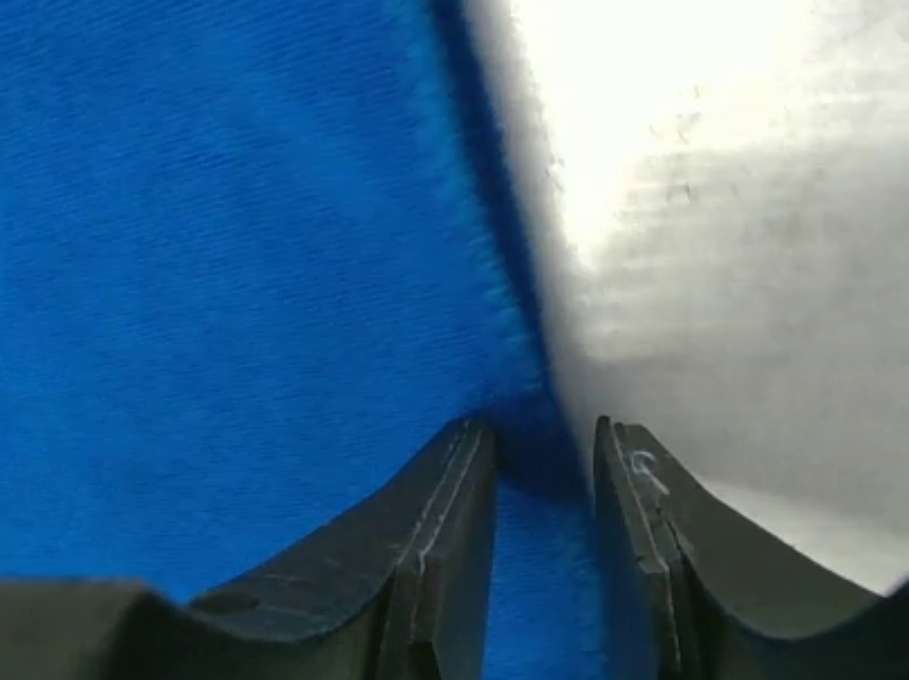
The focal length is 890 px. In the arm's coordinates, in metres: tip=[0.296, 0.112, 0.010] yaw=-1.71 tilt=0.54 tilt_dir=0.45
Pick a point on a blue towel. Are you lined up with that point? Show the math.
Blue towel: at (180, 253)
Going straight down, the gripper lands at: (528, 427)
Offset right in the image: about -0.060 m
Offset up in the image: about 0.026 m
Image right, in the arm's axes = (cos(yaw), sin(yaw)) = (cos(-1.71), sin(-1.71)) = (-0.139, -0.990)
Image up, in the arm's axes = (-sin(yaw), cos(yaw)) = (0.990, -0.139)
Move = offset right * image right + offset up * image up = -0.060 * (-0.139, -0.990) + 0.026 * (0.990, -0.139) = (0.034, 0.056) m
Target = tip + move = (0.296, 0.112) + (0.034, 0.056) = (0.330, 0.168) m
Distance to move = sqrt(0.034^2 + 0.056^2) = 0.066 m
Lined up (within 0.02 m)? 0.066 >= 0.02, so no
